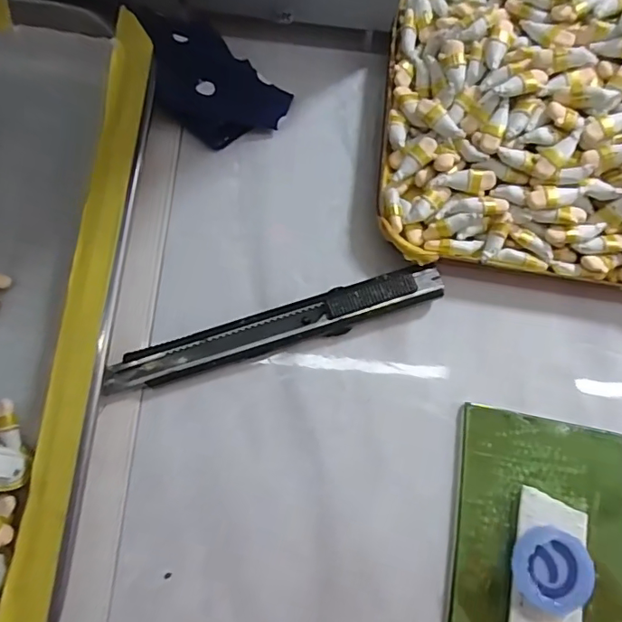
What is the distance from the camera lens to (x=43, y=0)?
0.205 metres

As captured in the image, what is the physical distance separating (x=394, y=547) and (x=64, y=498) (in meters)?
0.114

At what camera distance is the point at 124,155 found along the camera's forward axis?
0.615ft

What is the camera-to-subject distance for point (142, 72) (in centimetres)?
19.7

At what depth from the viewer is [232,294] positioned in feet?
0.655

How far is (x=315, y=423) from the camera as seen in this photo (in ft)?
0.620

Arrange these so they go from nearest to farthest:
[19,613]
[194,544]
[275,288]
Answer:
[19,613] → [194,544] → [275,288]

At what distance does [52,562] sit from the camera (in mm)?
156

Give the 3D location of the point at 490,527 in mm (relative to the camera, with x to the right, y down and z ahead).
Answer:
(65, 78, 181)

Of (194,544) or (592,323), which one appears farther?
(592,323)

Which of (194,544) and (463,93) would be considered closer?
(194,544)

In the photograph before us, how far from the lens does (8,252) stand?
0.641 ft

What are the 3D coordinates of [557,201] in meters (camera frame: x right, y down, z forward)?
(0.094, -0.042, 0.191)

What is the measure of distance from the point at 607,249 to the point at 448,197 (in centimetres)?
6.4

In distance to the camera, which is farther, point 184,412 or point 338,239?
point 338,239

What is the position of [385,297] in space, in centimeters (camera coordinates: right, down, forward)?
(2.8, -0.5, 19.2)

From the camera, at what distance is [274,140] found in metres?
0.217

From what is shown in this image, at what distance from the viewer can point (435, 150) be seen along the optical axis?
0.202 m

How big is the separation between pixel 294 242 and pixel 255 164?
0.038 metres

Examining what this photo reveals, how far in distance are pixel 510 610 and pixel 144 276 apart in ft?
0.584

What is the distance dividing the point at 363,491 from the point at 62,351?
0.118 m

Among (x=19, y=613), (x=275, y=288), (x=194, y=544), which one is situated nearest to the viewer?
(x=19, y=613)

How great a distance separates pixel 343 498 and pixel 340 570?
0.024 m
